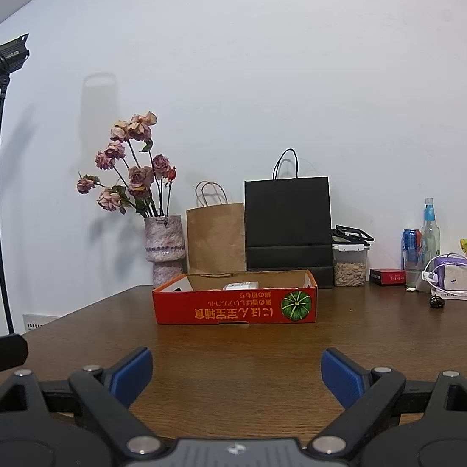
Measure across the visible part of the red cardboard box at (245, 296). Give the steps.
True span ~ 32.4 cm
Edges: (153, 298), (316, 296)
Apparent span = sqrt((316 - 153)**2 + (298 - 296)**2) = 163 px
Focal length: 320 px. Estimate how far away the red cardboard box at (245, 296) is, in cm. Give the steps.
Distance from the camera = focal length * true span / apparent span = 320 * 32.4 / 163 = 63.6 cm
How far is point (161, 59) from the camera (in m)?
0.992
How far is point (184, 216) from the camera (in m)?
1.077
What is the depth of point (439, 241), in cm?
86.9
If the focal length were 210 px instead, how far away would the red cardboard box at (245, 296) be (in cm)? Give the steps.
Distance from the camera = focal length * true span / apparent span = 210 * 32.4 / 163 = 41.7 cm
